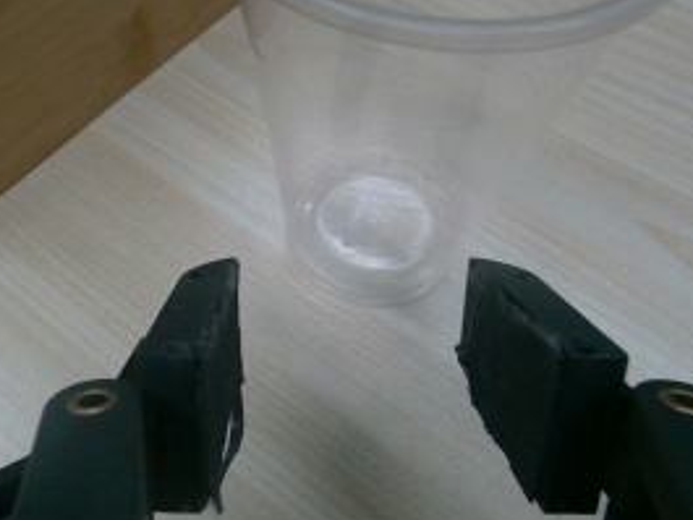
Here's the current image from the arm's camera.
**Please tell me the depth of point column 150, row 69 as seen from the camera. Give it in meters. A rough figure will do. Return JSON.**
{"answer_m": 0.19}

**Work out which of point column 644, row 422 and point column 87, row 160 is closer to the camera. Return JSON.**
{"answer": "point column 644, row 422"}

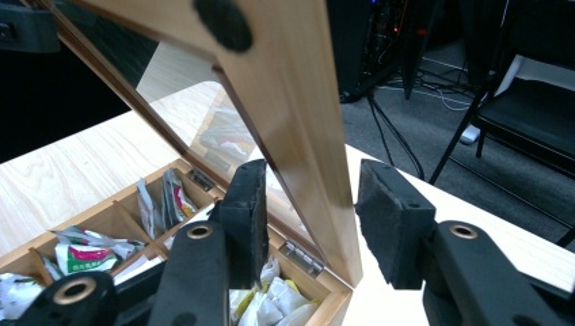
**Please tell me the depth of point column 539, row 34 as seen from the camera. Give it in meters. A rough figure will do. Return JSON.**
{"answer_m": 0.77}

**Work out which of point column 411, row 19 and point column 312, row 265 is closer to the camera. Return JSON.**
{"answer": "point column 312, row 265"}

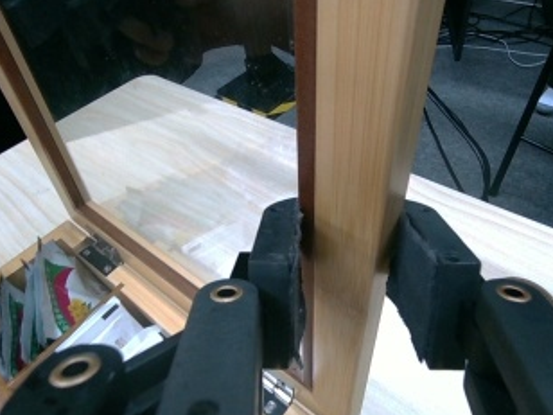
**Please tell me the depth of point column 148, row 399 as seen from the camera. Give it in meters. A rough figure will do. Return JSON.**
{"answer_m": 0.06}

**Work out which of point column 433, row 304 and point column 311, row 281 is closer to the camera. Return JSON.**
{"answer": "point column 433, row 304"}

